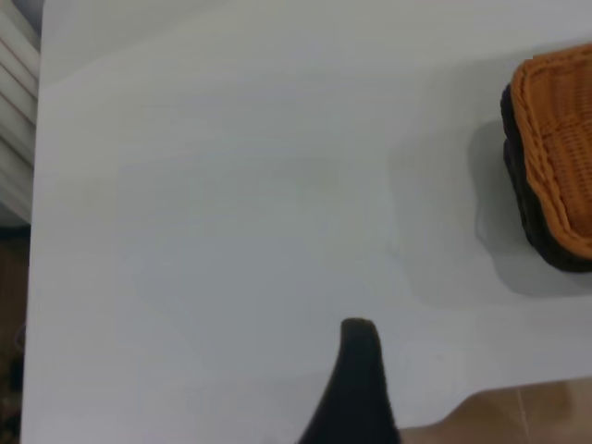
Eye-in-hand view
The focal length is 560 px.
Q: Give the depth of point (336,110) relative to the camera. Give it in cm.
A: 66.9 centimetres.
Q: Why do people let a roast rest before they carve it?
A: Resting lets the juices settle back into the meat, so fewer run out when it's cut.
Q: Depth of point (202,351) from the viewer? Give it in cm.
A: 58.4 centimetres.
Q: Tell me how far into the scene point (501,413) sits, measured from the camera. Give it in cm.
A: 54.8 centimetres.
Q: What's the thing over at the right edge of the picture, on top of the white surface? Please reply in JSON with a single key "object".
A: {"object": "brown woven basket stacked on a black one"}
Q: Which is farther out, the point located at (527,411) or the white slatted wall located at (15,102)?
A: The white slatted wall.
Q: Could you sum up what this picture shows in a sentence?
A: A mostly bare white tabletop seen from above, with a brown woven basket stacked on a black one at the right edge and a dark gripper finger poking in from the bottom.
